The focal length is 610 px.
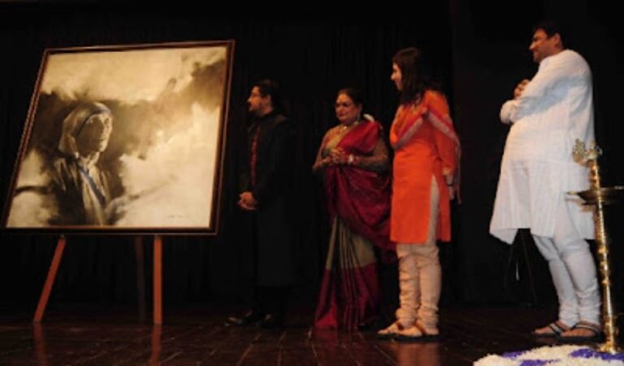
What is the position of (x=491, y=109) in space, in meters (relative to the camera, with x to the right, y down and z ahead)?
(1.48, -0.60, 4.98)

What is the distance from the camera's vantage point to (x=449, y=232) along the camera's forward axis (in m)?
2.75

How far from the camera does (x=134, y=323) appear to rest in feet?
11.6

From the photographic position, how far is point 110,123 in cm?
362

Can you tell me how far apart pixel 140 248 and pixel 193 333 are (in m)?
1.02

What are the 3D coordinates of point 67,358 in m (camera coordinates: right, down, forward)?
(-0.87, 0.62, 2.16)

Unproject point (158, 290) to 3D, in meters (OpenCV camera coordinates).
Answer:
(-0.87, 0.61, 3.46)

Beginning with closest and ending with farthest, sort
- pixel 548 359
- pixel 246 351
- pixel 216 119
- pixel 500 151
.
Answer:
1. pixel 548 359
2. pixel 246 351
3. pixel 216 119
4. pixel 500 151

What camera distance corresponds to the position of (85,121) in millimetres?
3648

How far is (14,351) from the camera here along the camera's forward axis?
235 centimetres

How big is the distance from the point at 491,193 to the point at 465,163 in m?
0.32

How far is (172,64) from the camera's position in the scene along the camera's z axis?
368 centimetres

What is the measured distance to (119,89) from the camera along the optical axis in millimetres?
3688

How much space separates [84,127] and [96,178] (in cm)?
35

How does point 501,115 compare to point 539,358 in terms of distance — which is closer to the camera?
point 539,358

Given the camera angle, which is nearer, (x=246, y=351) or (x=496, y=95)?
(x=246, y=351)

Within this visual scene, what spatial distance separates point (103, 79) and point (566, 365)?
10.1ft

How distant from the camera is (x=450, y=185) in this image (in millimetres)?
2744

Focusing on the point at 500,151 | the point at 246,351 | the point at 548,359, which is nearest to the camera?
the point at 548,359

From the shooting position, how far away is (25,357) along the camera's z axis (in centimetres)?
220

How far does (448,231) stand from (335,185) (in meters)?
0.81

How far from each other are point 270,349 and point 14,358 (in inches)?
36.9

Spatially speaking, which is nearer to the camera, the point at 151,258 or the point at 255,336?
the point at 255,336
